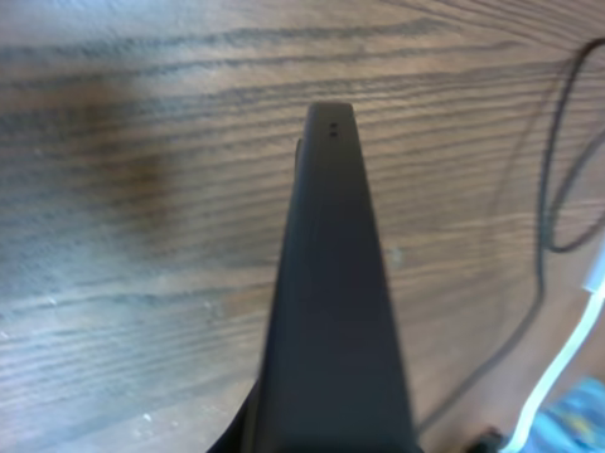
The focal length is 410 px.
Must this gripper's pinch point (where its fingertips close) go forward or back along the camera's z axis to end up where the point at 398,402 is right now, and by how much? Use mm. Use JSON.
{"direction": "back", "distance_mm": 49}

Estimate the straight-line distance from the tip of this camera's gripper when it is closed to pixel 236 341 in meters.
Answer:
0.13

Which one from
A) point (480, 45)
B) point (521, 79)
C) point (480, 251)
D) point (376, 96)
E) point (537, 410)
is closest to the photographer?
point (376, 96)

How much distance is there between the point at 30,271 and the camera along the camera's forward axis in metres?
0.14

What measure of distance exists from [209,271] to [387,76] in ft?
0.41

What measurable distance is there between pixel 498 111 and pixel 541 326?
356mm

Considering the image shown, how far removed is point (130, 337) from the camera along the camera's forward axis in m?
0.18

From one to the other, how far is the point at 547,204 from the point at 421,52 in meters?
0.23

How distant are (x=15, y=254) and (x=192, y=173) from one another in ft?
0.22

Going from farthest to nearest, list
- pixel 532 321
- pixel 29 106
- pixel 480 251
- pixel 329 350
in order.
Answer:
1. pixel 532 321
2. pixel 480 251
3. pixel 29 106
4. pixel 329 350

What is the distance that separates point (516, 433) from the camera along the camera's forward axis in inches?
26.43

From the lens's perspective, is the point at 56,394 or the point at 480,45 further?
the point at 480,45

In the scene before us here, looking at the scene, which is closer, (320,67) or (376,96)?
(320,67)

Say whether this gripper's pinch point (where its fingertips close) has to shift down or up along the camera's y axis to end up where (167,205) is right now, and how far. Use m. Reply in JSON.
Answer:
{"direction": "up", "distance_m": 0.042}

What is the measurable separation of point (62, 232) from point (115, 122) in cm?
4.4

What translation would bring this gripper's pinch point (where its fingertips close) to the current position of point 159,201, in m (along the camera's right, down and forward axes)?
(-0.055, -0.044, 0.065)

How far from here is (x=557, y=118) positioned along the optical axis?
30.6cm

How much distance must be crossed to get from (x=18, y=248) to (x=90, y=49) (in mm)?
72

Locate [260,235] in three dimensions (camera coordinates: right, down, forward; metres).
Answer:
(-0.020, 0.004, 0.196)

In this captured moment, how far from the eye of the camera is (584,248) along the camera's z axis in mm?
466

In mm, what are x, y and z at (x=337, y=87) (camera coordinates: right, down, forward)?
(15, -63, 184)

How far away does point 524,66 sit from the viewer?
0.25 meters

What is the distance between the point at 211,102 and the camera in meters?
0.15

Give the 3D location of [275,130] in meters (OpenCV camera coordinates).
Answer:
(-0.012, -0.041, 0.176)

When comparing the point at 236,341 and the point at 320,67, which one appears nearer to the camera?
the point at 320,67

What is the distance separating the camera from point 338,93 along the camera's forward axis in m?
0.19

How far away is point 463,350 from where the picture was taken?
39.8cm
